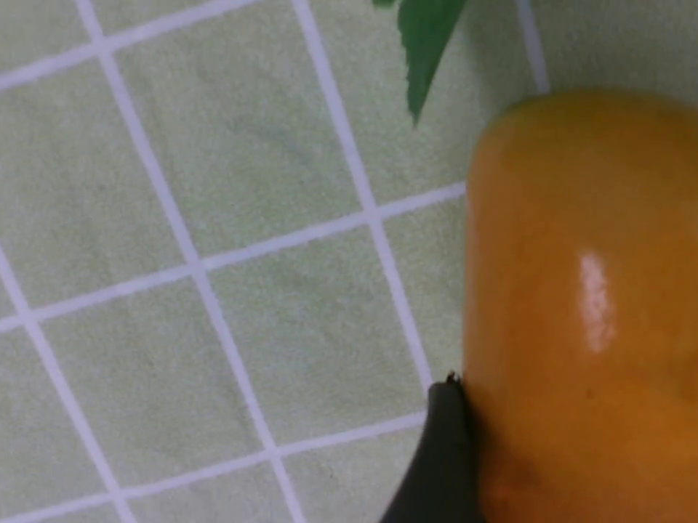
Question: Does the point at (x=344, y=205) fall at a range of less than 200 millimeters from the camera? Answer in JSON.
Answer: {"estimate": true}

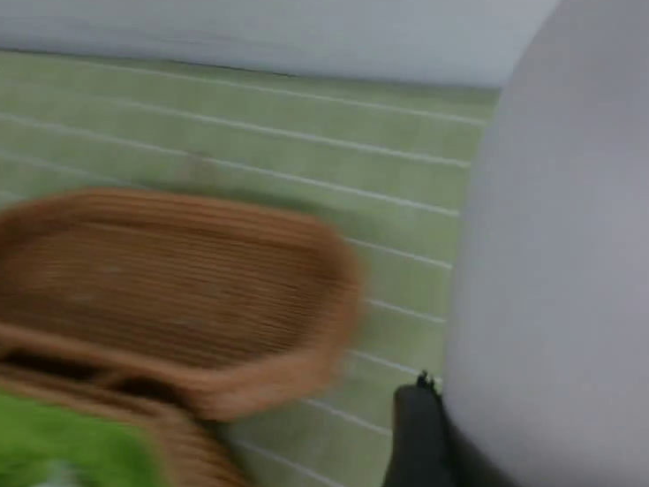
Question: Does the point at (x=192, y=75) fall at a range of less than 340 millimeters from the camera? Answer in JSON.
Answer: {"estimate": false}

